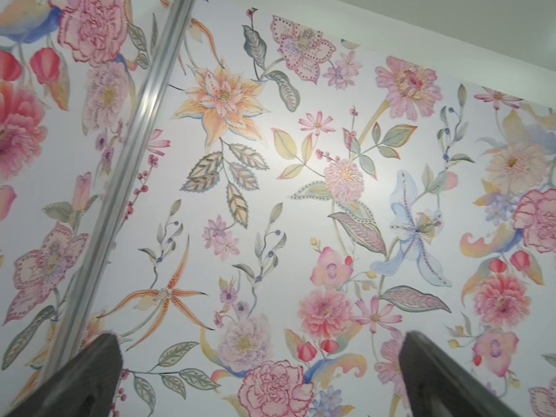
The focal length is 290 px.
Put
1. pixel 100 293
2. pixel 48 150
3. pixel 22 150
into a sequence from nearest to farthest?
pixel 22 150 → pixel 48 150 → pixel 100 293

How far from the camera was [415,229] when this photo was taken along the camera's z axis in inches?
27.46

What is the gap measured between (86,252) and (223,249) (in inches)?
10.94

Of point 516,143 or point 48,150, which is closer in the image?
point 48,150

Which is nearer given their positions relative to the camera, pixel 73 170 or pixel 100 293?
pixel 73 170

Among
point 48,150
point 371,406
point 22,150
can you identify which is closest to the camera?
point 22,150

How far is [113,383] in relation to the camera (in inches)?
3.56

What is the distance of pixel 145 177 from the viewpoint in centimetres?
61.8

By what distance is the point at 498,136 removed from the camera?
720 millimetres

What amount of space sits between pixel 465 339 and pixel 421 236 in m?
0.235

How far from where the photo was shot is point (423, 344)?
0.093 meters

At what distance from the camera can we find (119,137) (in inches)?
22.38

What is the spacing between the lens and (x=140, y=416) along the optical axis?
609 millimetres

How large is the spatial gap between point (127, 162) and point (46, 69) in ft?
0.809

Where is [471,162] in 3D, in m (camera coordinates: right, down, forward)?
(0.464, -0.107, 0.713)

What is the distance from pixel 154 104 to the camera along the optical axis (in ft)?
1.967

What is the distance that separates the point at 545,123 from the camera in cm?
72.7

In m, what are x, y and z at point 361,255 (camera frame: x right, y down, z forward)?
(0.190, 0.099, 0.683)

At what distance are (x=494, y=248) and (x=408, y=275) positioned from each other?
21.7cm

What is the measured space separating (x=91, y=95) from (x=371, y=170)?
59.2 centimetres

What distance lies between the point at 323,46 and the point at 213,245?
0.523m

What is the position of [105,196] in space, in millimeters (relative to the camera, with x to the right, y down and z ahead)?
(-361, -24, 581)

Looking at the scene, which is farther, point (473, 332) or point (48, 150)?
point (473, 332)
